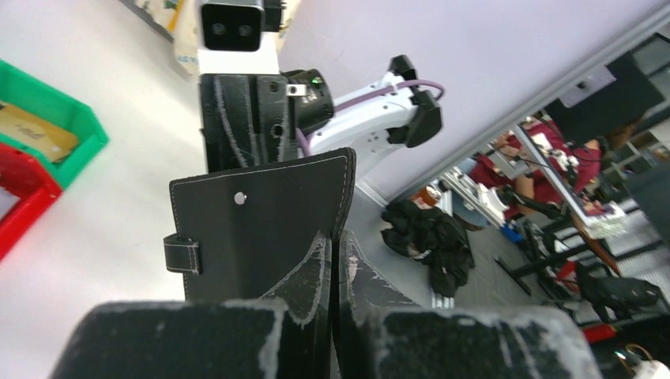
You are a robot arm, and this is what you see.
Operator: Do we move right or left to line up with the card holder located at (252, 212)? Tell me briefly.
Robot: To grasp the card holder located at (252, 212), the jaws have to slide left.
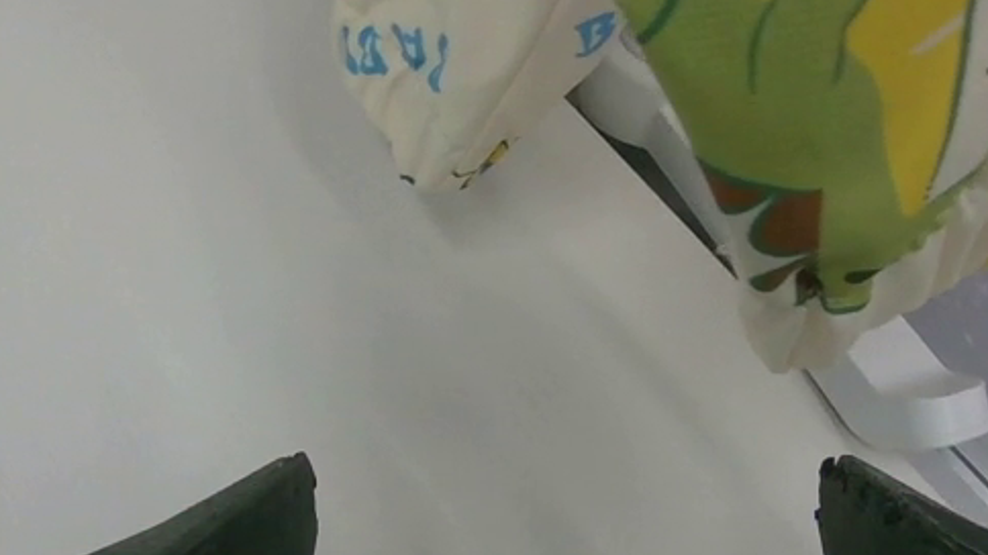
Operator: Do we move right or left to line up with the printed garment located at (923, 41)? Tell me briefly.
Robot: To grasp the printed garment located at (923, 41), the jaws have to slide right.
